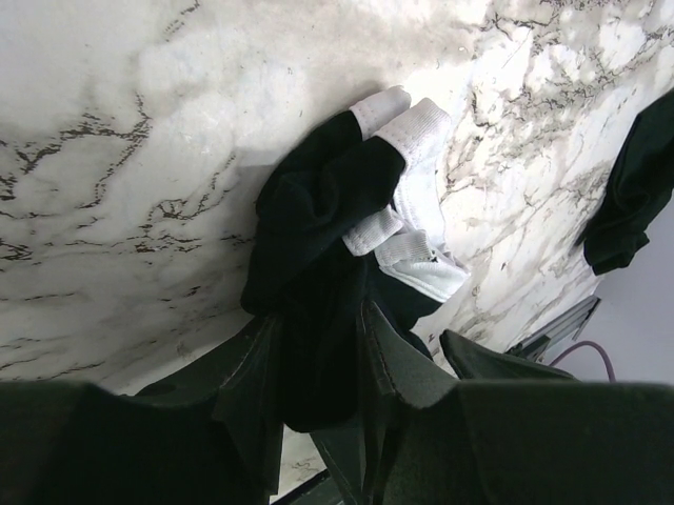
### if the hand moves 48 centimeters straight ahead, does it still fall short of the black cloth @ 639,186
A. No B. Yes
A

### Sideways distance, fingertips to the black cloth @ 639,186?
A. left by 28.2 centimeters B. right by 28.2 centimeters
B

